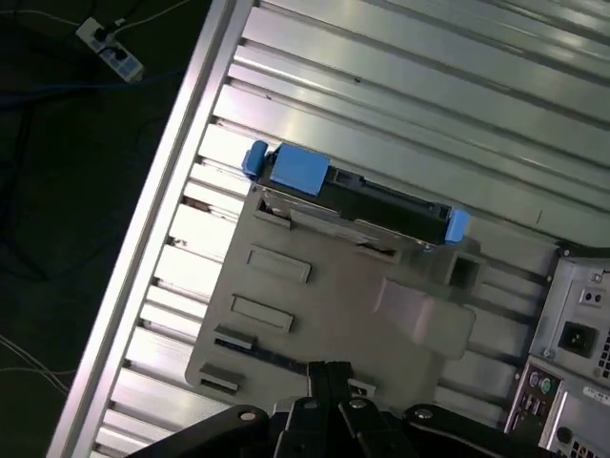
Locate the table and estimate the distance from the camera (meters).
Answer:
[381,86], 0.357 meters

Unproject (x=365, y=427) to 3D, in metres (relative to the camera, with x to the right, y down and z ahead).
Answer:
(0.017, 0.052, 0.101)

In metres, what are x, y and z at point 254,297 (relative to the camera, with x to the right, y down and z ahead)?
(-0.043, 0.057, 0.338)

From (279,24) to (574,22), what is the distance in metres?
0.281

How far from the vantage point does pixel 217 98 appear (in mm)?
358

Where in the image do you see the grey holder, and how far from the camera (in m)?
(324,316), 0.339 m

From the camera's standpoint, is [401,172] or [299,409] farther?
[401,172]

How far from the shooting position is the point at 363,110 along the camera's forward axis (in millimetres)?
356

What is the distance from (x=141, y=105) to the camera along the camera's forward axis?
3.891 feet

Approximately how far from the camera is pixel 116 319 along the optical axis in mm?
350

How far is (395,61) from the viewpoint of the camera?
35.7cm

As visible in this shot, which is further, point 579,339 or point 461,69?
point 461,69

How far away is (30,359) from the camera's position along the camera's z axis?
3.820 ft

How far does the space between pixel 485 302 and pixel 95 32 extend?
1344 millimetres

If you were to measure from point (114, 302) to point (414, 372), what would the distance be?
280mm

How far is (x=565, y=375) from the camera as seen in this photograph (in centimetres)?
29.4

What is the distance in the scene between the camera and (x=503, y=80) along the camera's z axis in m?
0.355

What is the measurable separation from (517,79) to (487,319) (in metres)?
0.228

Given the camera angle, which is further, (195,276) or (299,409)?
(195,276)

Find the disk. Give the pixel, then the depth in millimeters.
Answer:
(376, 204), 196 millimeters
